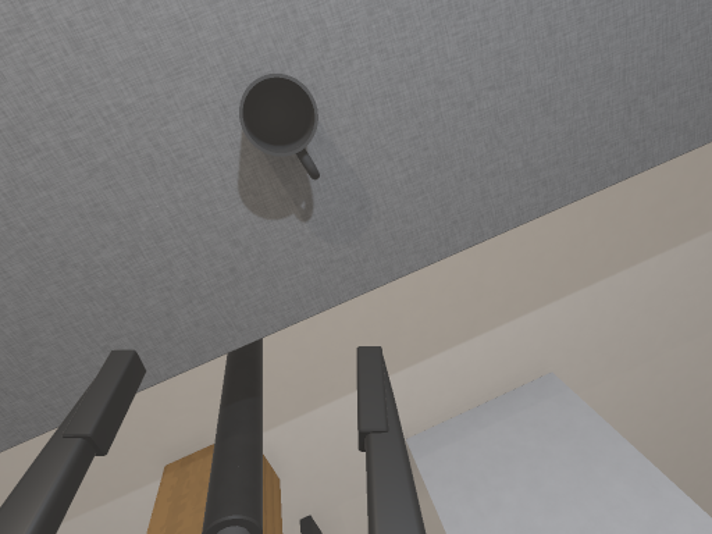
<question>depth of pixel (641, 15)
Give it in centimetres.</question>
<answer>47.8 centimetres</answer>
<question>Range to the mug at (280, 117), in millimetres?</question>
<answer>431 millimetres</answer>
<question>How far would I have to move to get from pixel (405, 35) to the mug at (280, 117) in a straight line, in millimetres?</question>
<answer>159 millimetres</answer>
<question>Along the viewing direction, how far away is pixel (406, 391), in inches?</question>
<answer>65.4 inches</answer>
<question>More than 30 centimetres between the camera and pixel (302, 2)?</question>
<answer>yep</answer>
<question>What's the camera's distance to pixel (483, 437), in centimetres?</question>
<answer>162.8 centimetres</answer>
